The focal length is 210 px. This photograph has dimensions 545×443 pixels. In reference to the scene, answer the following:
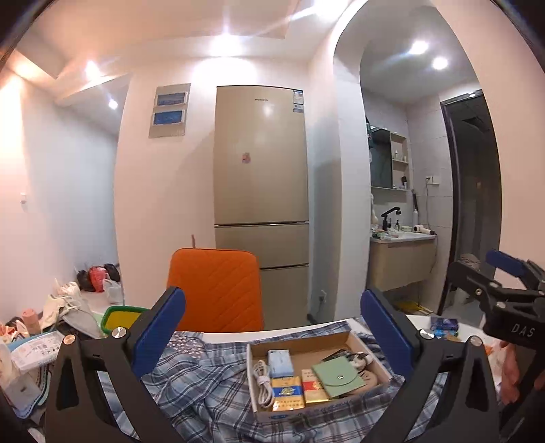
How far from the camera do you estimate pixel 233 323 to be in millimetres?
662

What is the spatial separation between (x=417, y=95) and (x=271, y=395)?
2.646 metres

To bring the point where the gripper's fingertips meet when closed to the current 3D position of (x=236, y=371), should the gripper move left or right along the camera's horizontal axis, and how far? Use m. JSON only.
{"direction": "left", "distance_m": 0.070}

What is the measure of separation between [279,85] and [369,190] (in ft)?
3.878

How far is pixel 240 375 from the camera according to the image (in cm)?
33.6

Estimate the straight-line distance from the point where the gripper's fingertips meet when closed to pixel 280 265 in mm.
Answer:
1028

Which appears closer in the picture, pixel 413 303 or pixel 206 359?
pixel 206 359

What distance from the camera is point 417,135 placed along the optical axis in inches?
67.14

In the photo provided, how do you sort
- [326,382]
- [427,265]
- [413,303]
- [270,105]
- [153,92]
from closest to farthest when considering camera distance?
[326,382] → [270,105] → [153,92] → [427,265] → [413,303]

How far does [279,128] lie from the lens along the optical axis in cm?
106.8

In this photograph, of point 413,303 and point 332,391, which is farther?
point 413,303

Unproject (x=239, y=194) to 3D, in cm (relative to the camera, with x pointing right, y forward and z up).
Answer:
(-16.4, 106.4, 16.9)

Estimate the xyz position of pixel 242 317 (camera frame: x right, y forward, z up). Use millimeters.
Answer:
(-98, 657, -302)

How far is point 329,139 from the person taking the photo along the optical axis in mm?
1358

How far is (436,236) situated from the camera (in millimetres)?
1463

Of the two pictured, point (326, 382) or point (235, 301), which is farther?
point (235, 301)

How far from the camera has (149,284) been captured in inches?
58.74

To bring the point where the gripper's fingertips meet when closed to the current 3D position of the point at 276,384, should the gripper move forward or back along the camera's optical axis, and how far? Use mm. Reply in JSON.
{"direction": "forward", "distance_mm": 163}

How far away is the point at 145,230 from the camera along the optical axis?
4.740 ft

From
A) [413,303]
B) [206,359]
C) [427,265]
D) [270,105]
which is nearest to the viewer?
[206,359]

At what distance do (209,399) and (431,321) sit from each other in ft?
1.906

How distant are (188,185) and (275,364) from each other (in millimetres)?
1432

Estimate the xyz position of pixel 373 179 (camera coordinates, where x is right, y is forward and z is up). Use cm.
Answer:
(92.4, 170.2, 43.9)

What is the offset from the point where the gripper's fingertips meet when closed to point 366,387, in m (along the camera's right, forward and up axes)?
(0.159, 0.116, -0.233)

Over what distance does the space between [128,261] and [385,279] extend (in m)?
2.066

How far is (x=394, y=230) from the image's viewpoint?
1.761 metres

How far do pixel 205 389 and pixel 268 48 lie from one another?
213.6cm
